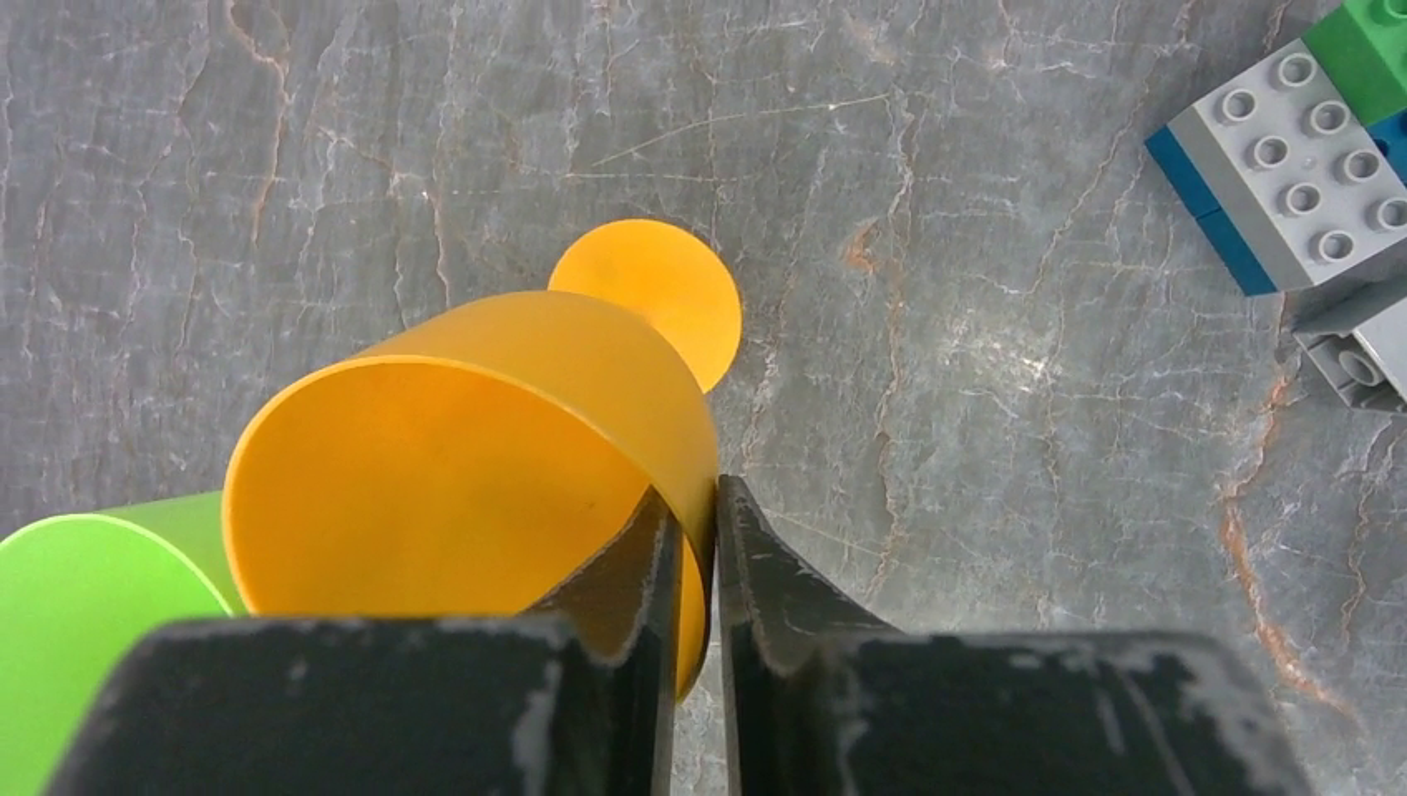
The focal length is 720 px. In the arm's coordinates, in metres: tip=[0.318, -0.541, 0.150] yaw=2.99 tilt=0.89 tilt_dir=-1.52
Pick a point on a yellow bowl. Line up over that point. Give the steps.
Yellow bowl: pixel (447, 465)
Where the gripper would land: (790, 443)
Offset right in the picture ~ -0.064 m
Offset up in the picture ~ 0.003 m
Picture right, in the arm's axes = (cos(yaw), sin(yaw)) = (cos(2.99), sin(2.99)) = (-0.989, 0.151)
Picture up, in the arm's axes = (-sin(yaw), cos(yaw)) = (-0.151, -0.989)
Move = offset right * picture right + offset up * picture up = -0.064 * (-0.989, 0.151) + 0.003 * (-0.151, -0.989) = (0.063, -0.013) m
Target = tip + move = (0.318, -0.541) + (0.063, -0.013) = (0.381, -0.554) m
Distance to move = sqrt(0.063**2 + (-0.013)**2) = 0.064 m
Lined up already (within 0.02 m)? 0.064 >= 0.02, so no
